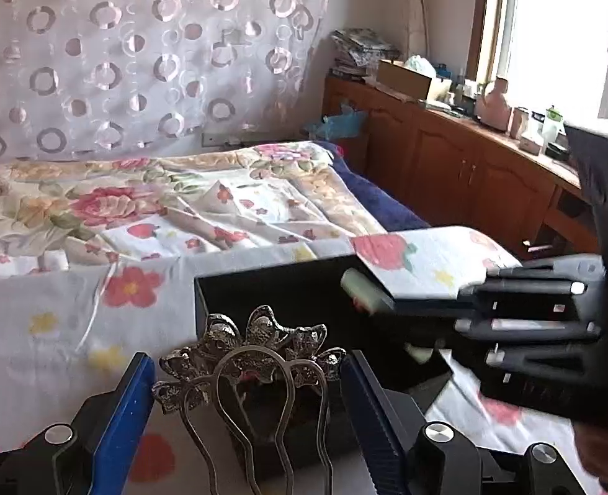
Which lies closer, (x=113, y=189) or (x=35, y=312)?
(x=35, y=312)

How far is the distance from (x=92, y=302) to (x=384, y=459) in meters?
0.285

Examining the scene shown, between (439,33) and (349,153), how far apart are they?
936 mm

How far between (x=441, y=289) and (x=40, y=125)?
1.960 metres

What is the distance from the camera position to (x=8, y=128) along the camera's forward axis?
1.424m

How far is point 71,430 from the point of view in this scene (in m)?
0.065

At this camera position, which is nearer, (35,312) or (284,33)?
(35,312)

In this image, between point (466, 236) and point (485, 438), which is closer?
point (485, 438)

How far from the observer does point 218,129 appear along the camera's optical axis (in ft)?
6.696

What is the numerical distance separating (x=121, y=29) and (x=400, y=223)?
1.570 m

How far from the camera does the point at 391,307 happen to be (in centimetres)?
18.8

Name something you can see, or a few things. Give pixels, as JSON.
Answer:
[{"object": "silver hair comb", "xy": [260, 402]}]

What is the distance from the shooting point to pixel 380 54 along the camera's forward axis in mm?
1994

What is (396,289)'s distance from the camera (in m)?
0.369

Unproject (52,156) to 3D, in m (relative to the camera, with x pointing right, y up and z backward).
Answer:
(-1.287, 0.492, -1.634)

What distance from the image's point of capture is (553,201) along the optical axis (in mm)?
1162

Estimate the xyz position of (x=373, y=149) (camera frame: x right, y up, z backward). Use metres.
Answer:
(0.380, 0.516, -1.973)

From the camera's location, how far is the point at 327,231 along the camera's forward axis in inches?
36.05
